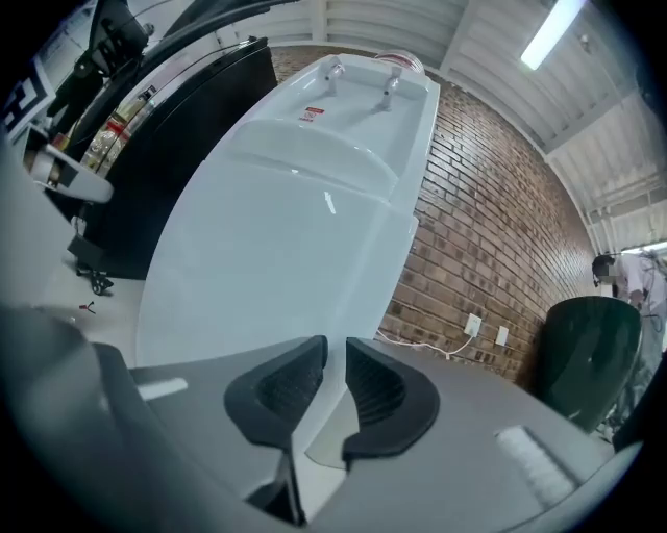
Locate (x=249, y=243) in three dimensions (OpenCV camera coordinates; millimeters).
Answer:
(-87, -20, 151)

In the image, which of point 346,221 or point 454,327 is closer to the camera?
point 346,221

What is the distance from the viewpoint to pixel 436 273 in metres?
0.541

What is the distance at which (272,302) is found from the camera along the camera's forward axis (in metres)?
0.144

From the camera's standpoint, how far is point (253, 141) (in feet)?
0.495

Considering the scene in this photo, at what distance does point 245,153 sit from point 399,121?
0.832 feet

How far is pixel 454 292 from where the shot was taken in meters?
0.533

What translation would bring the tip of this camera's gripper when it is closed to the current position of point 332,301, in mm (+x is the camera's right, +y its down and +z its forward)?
(6, -17, 38)

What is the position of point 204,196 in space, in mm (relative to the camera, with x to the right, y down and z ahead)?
(-162, -84, 156)

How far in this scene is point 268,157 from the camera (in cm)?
15.6

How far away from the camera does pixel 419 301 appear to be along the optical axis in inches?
20.71

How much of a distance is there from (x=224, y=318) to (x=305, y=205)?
0.144 metres

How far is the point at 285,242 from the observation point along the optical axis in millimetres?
151

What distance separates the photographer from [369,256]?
148 millimetres

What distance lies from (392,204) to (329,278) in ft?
0.330

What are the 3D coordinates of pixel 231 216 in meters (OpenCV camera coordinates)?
(-0.113, -0.052, 0.153)

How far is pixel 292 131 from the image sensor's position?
0.138 m

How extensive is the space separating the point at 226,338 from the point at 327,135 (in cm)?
23.2

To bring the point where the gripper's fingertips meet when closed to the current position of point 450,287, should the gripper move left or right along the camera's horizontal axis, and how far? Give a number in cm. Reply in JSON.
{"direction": "right", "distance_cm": 46.8}

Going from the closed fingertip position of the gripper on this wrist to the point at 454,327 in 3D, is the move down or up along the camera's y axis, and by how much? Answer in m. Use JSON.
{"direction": "down", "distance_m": 0.208}

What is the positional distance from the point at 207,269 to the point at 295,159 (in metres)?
0.155

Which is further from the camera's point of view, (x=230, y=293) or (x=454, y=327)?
(x=454, y=327)

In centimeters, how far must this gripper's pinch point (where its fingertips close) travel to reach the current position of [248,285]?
9.3

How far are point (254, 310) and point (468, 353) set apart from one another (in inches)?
32.43
